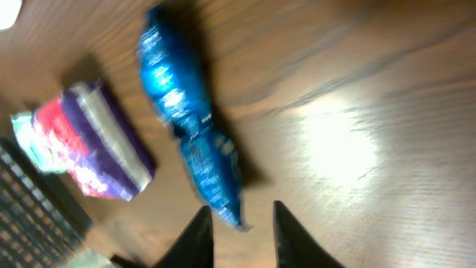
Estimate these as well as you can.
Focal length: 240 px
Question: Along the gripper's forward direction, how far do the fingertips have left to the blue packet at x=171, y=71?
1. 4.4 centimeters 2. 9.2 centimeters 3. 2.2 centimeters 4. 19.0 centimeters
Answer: 2

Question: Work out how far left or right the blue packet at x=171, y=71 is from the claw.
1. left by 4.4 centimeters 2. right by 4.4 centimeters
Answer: 1

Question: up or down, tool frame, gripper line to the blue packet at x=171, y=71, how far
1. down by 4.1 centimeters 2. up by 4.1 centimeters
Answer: 2

